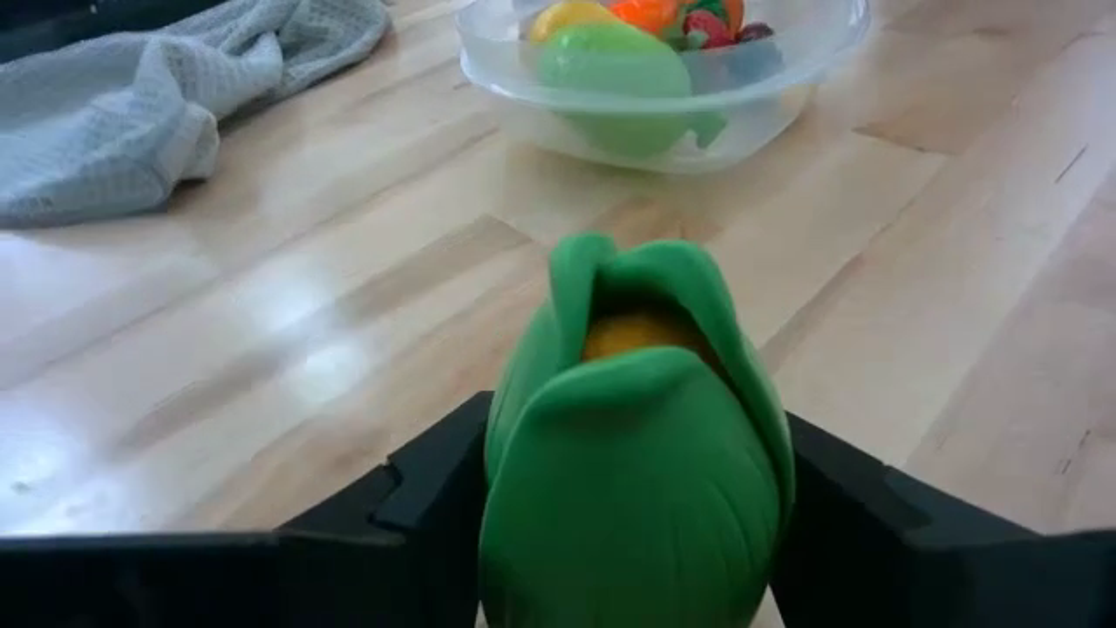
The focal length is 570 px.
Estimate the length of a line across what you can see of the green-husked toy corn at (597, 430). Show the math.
Physical size ≈ 4.2 cm
Edge pixels: (487, 430), (789, 430)
Size in pixels = 789 − 487 = 302 px
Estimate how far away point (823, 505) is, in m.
0.073
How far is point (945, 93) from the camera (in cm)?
31.1
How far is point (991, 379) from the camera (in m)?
0.179
